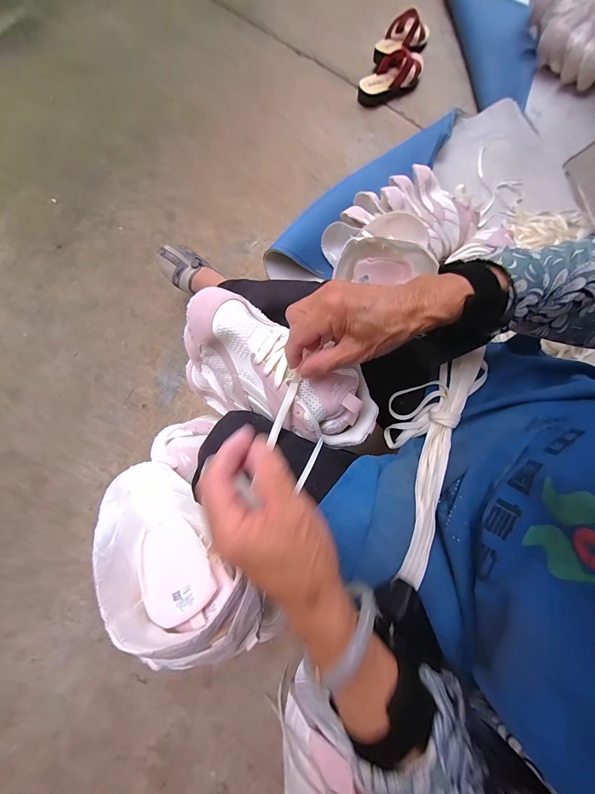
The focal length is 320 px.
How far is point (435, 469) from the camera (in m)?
0.32
